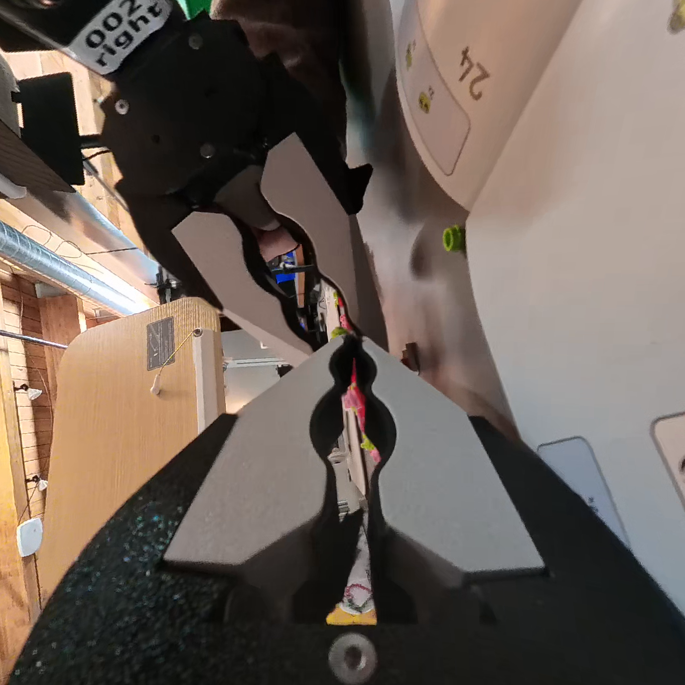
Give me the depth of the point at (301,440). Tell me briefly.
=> Somewhere near 87 millimeters.
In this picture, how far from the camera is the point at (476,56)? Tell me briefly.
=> Roughly 90 millimeters.
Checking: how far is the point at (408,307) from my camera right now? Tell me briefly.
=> Maybe 189 millimeters.
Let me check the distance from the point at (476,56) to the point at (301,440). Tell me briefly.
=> That's roughly 89 millimeters.
